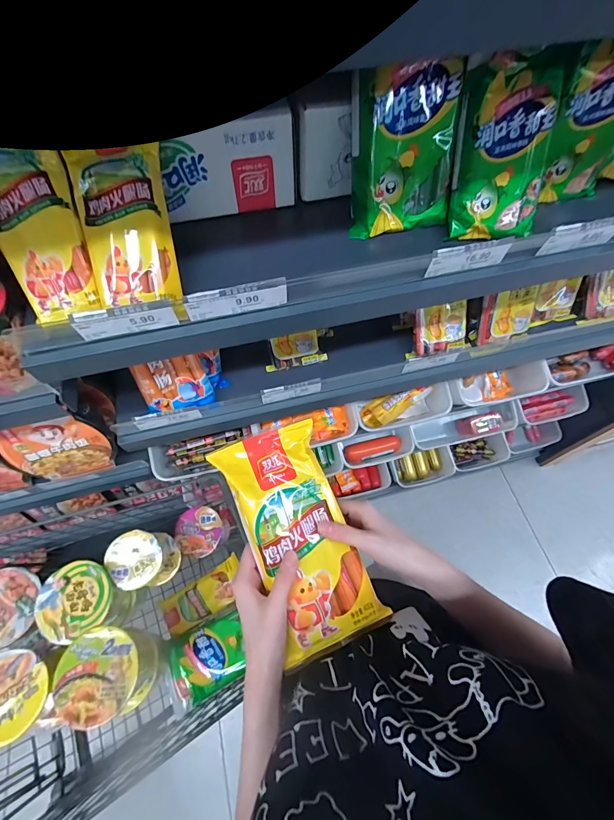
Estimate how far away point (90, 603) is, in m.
0.655
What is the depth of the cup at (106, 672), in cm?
65.8
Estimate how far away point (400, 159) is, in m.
0.413
